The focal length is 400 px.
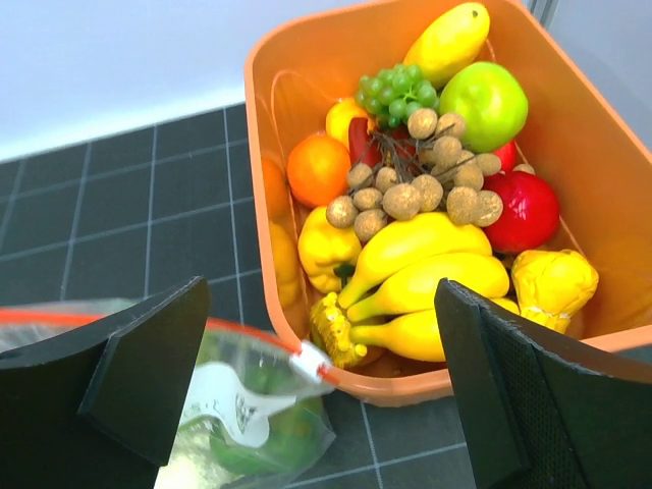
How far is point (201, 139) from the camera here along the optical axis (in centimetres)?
58.0

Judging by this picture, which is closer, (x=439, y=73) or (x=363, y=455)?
(x=363, y=455)

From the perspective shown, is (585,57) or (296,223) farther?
(585,57)

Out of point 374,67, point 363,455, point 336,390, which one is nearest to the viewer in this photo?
point 363,455

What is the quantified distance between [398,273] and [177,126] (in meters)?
0.468

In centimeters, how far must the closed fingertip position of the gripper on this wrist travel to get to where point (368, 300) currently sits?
14.1

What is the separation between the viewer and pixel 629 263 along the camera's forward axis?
0.295 m

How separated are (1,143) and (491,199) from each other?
700mm

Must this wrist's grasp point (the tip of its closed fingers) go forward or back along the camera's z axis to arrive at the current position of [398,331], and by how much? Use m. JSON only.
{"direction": "forward", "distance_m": 0.114}

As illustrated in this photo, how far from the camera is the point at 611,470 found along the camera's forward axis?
6.5 centimetres

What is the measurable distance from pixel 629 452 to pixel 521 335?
3.4 cm

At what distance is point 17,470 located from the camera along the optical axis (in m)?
0.062

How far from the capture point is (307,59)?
43.3 centimetres

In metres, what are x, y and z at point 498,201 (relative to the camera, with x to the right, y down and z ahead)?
(0.132, -0.033, 0.306)

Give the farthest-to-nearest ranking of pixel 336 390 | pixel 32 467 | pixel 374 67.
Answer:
pixel 374 67 → pixel 336 390 → pixel 32 467

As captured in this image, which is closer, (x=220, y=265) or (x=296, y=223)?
(x=296, y=223)

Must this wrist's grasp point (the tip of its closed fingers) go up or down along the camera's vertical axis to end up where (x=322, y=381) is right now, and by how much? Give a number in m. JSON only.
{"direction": "down", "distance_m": 0.059}

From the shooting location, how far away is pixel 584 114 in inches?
12.44

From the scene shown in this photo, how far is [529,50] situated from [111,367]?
0.420m

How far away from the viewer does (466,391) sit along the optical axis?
0.122 m

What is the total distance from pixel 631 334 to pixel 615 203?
5.28 inches

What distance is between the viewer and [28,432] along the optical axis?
6.1cm

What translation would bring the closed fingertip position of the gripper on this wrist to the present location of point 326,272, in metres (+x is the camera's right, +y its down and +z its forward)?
(0.002, 0.008, 0.215)

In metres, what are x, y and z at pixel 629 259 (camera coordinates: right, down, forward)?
(0.225, 0.011, 0.295)

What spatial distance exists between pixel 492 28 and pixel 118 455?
47.5cm

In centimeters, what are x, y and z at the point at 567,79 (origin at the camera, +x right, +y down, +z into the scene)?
(19.9, -13.6, 32.7)

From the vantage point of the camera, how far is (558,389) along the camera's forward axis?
0.245 feet
